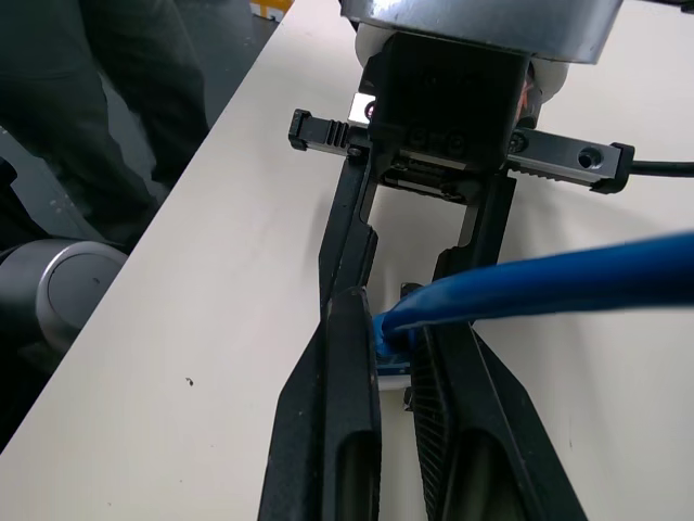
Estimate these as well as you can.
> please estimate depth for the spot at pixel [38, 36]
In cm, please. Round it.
50 centimetres.
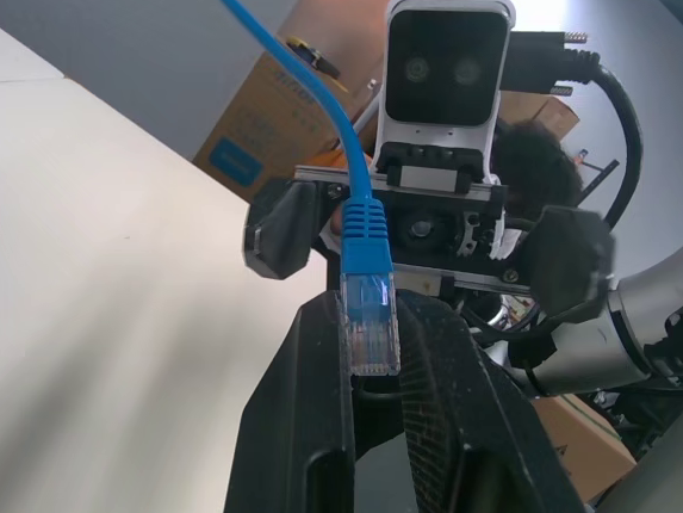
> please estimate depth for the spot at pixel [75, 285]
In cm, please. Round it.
31 centimetres.
